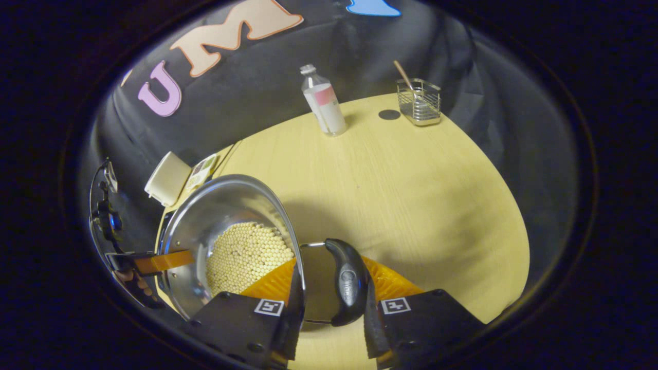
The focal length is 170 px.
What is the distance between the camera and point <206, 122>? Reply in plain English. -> The distance between the lens and point <206, 122> is 429 millimetres.
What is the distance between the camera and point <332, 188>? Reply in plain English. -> The distance between the lens and point <332, 188> is 276 millimetres.
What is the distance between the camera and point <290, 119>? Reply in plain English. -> The distance between the lens and point <290, 119> is 498 millimetres.
